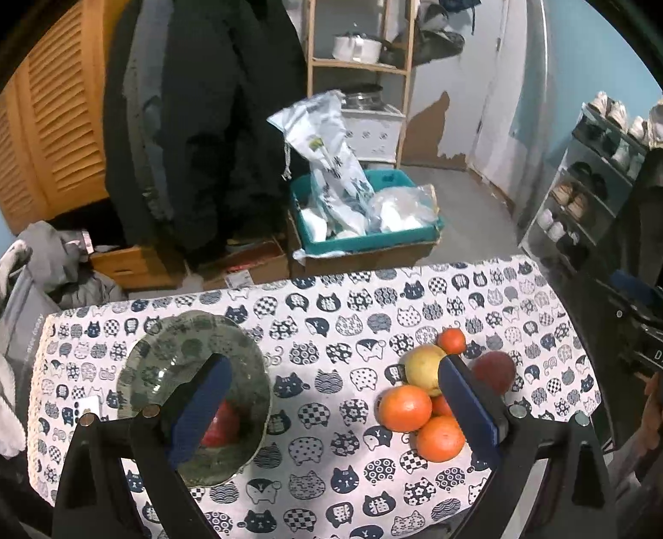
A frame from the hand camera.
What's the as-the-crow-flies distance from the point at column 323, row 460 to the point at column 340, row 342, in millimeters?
about 173mm
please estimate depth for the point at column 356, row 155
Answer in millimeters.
about 746mm
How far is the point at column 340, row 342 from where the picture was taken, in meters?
about 0.373m
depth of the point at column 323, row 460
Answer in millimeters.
about 246mm
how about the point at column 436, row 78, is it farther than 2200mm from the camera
no
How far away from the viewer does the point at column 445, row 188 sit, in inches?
about 59.6in
